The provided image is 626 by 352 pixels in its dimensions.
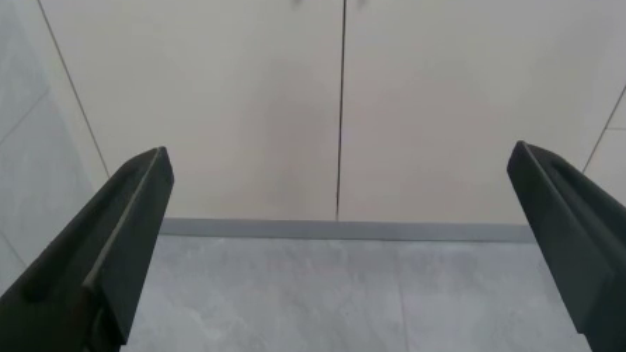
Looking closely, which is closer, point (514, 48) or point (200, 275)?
point (514, 48)

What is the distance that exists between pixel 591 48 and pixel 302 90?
400 millimetres

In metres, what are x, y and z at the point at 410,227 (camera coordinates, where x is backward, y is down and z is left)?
(-0.944, 0.107, -0.202)

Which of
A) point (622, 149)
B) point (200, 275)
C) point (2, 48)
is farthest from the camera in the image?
point (200, 275)

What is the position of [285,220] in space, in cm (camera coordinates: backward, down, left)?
(-93.4, 9.1, 5.7)

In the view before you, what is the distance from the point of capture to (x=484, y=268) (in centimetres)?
91.9

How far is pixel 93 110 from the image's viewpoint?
2.288ft

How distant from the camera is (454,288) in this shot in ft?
2.919

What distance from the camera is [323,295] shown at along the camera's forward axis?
885 mm

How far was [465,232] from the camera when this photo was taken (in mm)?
947

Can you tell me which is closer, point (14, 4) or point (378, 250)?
point (14, 4)

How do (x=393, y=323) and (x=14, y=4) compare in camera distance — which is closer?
(x=14, y=4)

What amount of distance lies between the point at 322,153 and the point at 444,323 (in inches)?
15.45

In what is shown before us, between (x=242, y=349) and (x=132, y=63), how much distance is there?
515 millimetres

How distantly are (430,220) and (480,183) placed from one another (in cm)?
12.6

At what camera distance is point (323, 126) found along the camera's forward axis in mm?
717

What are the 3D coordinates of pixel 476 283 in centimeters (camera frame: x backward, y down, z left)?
(-89.4, 21.3, -32.2)

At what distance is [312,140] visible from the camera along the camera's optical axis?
0.735m

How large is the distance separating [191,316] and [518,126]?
0.663 meters

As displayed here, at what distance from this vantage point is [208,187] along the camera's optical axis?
81.3 centimetres

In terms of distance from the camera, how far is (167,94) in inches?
26.63

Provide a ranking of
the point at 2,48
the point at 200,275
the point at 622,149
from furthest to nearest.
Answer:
the point at 200,275, the point at 622,149, the point at 2,48

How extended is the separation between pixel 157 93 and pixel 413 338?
60.4cm
